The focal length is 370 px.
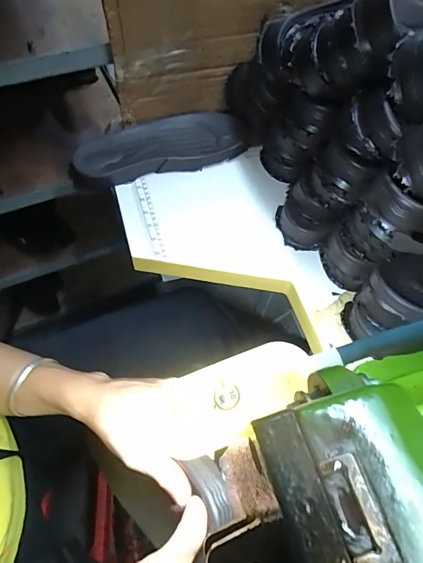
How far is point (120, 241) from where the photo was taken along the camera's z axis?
2.908 ft

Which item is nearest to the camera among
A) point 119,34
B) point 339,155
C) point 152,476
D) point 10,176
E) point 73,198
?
point 152,476

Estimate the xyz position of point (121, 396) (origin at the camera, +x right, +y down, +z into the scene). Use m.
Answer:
(-0.076, 0.098, 0.316)

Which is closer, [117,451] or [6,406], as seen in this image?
[117,451]

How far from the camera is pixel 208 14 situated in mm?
558

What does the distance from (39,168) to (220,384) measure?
2.491 ft

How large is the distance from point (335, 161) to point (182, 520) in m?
0.408

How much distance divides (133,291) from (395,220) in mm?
765

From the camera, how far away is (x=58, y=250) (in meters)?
0.908

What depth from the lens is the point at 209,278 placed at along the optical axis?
1.749 feet

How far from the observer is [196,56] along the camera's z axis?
603mm

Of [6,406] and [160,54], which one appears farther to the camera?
[160,54]

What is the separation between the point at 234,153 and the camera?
2.017ft

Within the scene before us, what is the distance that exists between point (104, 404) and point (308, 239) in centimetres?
35.6

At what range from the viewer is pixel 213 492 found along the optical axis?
0.263 metres

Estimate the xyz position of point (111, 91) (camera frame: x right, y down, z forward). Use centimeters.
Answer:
(-23.4, -44.4, 86.3)

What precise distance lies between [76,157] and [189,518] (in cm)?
52.5

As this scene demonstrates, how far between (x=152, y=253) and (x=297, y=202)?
226 millimetres

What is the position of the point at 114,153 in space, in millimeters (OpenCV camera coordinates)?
(-153, -202, 582)

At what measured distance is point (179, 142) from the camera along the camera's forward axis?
0.610 metres

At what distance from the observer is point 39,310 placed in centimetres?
105.3

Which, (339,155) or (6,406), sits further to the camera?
(339,155)

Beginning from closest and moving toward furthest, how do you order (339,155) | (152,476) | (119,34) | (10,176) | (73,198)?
(152,476) → (339,155) → (119,34) → (10,176) → (73,198)
